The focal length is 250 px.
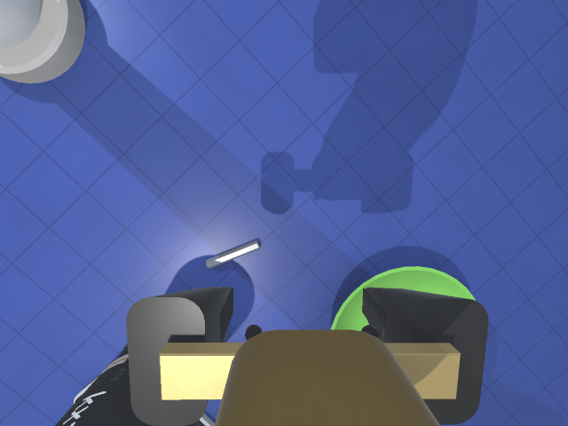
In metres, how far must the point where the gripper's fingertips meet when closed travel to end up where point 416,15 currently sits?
0.24

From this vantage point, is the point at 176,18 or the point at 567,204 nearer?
the point at 176,18

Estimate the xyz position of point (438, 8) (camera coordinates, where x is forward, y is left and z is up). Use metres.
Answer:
(0.210, -0.128, 0.169)

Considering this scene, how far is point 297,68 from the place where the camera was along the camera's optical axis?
0.21 m

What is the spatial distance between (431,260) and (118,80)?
1.010 ft

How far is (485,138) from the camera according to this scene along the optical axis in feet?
0.74

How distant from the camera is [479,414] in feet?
0.84

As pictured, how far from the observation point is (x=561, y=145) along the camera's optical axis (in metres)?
0.23

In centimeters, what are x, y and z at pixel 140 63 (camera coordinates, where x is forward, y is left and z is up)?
(20.1, 11.3, 11.8)

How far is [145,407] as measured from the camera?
82 mm

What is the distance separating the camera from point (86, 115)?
20.2 centimetres

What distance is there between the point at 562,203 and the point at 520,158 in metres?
0.06

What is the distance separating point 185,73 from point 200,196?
0.325 ft

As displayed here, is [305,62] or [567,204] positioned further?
[567,204]

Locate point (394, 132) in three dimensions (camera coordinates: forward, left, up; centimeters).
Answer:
(21.9, -9.5, 6.9)

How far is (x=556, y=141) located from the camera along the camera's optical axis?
0.23 m

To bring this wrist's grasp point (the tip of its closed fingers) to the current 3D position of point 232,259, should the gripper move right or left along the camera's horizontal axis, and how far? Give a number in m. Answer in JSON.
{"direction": "left", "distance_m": 0.052}

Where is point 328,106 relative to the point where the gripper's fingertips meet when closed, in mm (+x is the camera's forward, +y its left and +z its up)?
(87, -31, 133)

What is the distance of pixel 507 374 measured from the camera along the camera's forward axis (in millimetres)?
252

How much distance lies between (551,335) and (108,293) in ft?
1.38

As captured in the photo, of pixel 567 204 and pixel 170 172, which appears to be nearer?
pixel 170 172

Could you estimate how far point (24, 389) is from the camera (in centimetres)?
22.4

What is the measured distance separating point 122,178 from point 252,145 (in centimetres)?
11.1

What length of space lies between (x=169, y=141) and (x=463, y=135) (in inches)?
9.93
